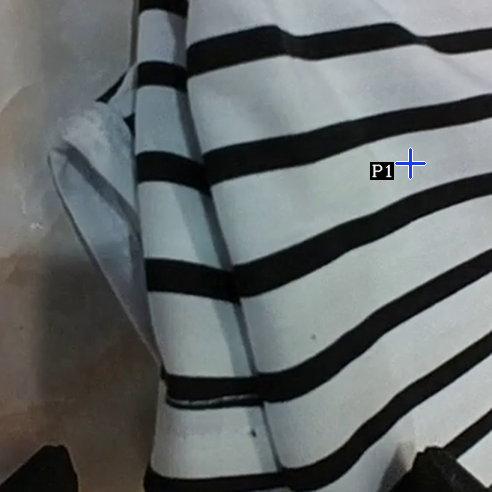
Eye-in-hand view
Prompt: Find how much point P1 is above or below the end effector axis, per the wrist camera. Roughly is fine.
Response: Up: 5 centimeters.

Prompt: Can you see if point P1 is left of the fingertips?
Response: No.

